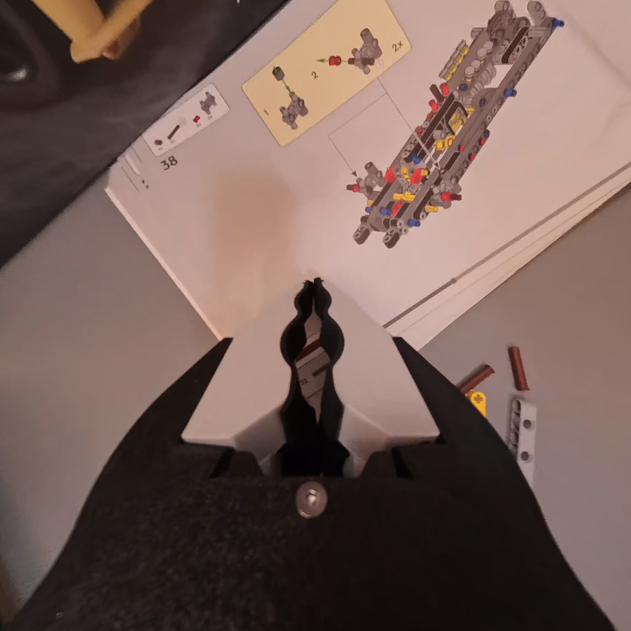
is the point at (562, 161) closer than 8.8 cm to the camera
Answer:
no
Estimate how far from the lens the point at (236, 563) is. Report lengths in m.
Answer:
Depth: 0.042 m.
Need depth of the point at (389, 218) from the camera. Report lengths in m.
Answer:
Its depth is about 0.154 m.
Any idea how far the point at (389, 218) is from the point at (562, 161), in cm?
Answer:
10.1 cm or so.
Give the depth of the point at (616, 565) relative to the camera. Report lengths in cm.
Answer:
Around 13.7 cm.
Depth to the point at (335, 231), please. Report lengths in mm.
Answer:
Close to 154 mm.
